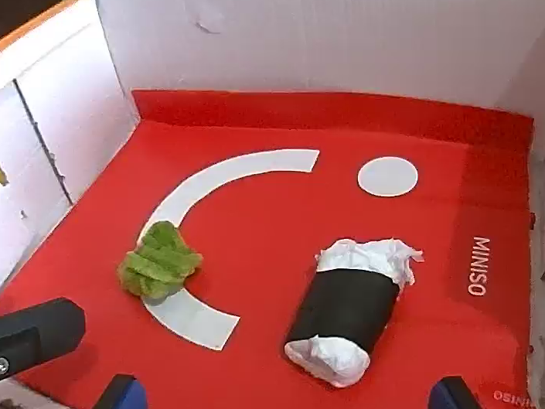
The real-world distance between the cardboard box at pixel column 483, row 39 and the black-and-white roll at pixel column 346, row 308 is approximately 15cm.
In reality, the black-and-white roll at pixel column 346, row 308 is 3cm wide.
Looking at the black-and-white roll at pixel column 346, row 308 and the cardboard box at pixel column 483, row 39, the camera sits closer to the black-and-white roll.
